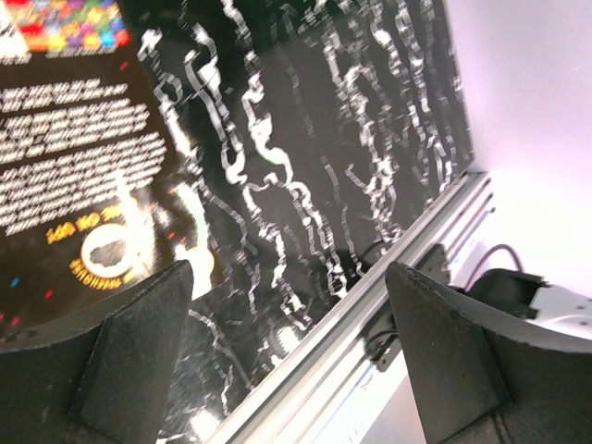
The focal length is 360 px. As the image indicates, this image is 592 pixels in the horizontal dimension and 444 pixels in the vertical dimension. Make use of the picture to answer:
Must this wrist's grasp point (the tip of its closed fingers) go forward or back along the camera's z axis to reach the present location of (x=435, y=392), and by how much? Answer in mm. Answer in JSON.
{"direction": "back", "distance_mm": 45}

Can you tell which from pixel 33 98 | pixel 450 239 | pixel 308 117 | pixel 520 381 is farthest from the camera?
pixel 450 239

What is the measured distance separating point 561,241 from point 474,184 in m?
0.180

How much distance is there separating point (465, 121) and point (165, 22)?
486 mm

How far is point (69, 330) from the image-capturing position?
77 mm

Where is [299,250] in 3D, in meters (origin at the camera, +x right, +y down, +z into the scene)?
(0.002, 0.024, 0.350)

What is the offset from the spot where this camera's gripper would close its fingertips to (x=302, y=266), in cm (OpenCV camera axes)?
(0.6, 2.1, 20.4)

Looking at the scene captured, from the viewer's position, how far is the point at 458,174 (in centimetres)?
56.5

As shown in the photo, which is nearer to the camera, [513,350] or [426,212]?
[513,350]

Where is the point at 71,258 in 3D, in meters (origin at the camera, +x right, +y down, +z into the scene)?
(-0.121, 0.018, 0.192)

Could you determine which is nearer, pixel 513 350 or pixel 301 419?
pixel 513 350

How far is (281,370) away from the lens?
343mm

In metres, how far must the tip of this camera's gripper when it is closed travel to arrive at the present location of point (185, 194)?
0.125

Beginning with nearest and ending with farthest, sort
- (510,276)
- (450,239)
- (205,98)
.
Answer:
(205,98)
(510,276)
(450,239)

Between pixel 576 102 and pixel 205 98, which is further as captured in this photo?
pixel 576 102

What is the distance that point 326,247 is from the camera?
37.5 centimetres

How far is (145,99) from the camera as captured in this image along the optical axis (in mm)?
222

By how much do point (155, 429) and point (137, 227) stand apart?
13.5 cm

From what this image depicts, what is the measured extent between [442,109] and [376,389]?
0.398 m

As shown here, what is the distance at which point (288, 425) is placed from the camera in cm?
35.2

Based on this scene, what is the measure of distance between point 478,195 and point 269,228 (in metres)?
0.452

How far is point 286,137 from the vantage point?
1.090ft

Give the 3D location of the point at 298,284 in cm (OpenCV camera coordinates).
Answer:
(0.1, 5.7, 35.1)

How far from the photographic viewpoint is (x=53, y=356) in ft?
0.205

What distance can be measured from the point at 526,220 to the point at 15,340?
0.734 m

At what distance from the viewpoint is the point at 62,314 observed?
0.619 feet

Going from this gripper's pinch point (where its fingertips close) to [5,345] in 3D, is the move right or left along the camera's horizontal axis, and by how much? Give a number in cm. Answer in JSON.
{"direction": "left", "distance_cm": 5.1}
